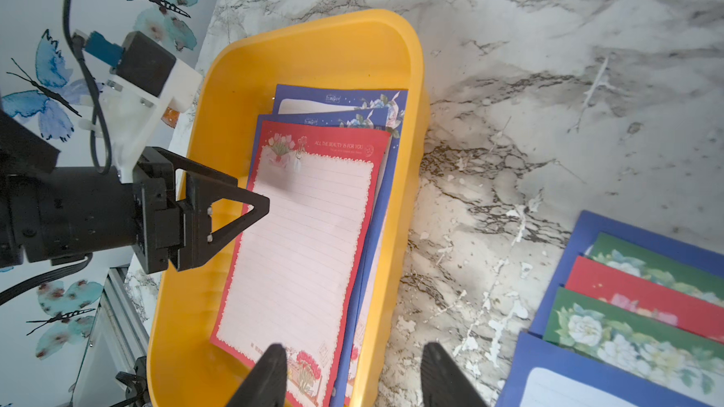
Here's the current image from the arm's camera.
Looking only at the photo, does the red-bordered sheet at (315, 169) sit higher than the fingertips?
Yes.
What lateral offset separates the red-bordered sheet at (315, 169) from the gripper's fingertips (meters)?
Approximately 0.033 m left.
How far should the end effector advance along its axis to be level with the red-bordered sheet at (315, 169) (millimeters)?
200 mm ahead.
